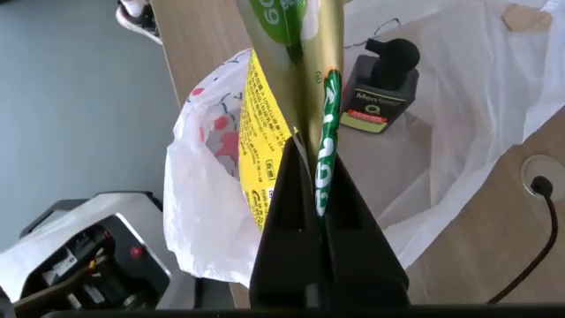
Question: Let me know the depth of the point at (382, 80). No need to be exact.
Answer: 27 cm.

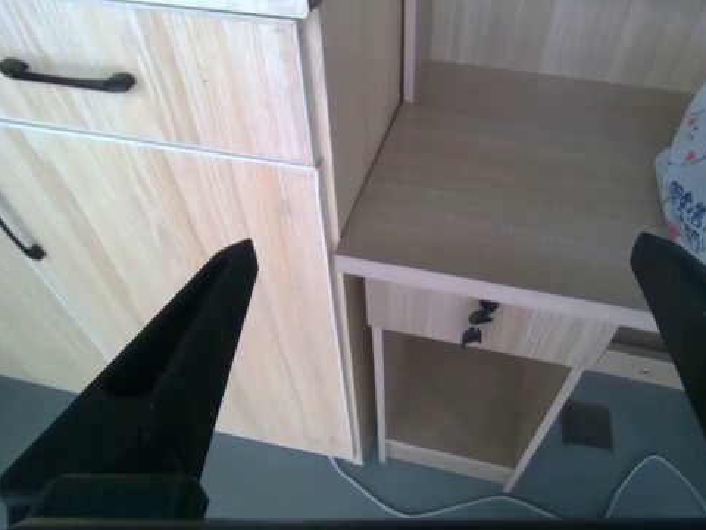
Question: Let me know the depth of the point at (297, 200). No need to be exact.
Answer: 48 cm.

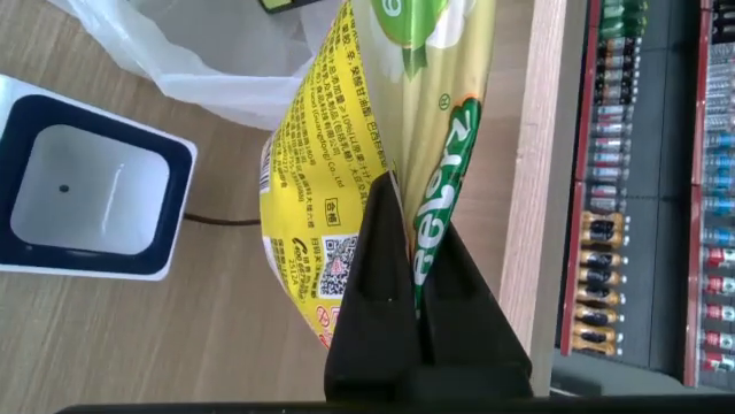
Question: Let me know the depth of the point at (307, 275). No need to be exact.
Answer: 16 cm.

